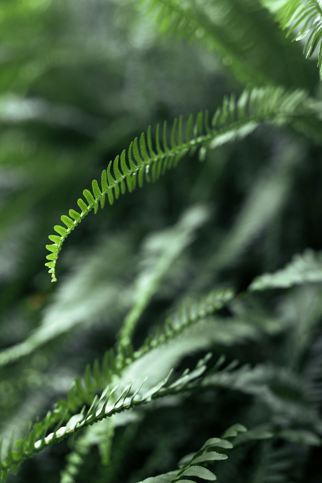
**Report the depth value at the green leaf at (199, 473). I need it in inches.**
18.1in.

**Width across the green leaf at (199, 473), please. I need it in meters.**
0.009m.

